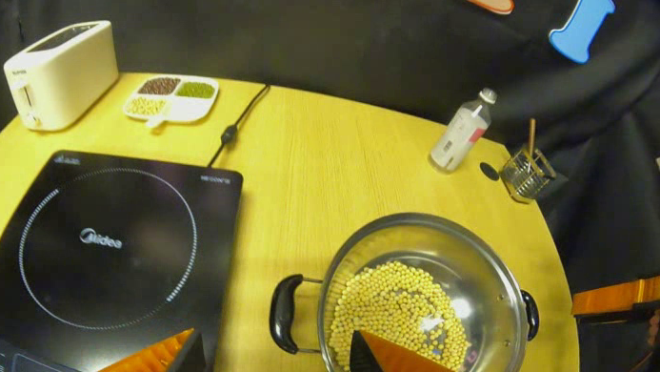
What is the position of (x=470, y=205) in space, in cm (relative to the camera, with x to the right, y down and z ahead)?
(24.9, 3.3, 49.8)

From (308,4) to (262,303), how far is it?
0.520 metres

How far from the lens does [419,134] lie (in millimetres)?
609

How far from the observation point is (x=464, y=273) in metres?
0.342

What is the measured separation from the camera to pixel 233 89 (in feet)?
1.761

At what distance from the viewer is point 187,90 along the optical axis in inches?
18.92

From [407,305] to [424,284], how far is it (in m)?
0.040

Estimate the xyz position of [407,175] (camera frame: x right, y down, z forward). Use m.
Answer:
(0.130, -0.020, 0.502)

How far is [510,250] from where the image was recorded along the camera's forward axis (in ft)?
1.474

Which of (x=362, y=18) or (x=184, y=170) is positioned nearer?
(x=184, y=170)

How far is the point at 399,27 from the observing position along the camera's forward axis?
47.8 centimetres

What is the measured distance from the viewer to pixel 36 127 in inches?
12.14

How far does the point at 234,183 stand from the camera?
325 mm

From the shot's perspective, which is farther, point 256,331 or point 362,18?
point 362,18

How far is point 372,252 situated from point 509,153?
1.969 feet

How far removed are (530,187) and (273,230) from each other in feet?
1.735
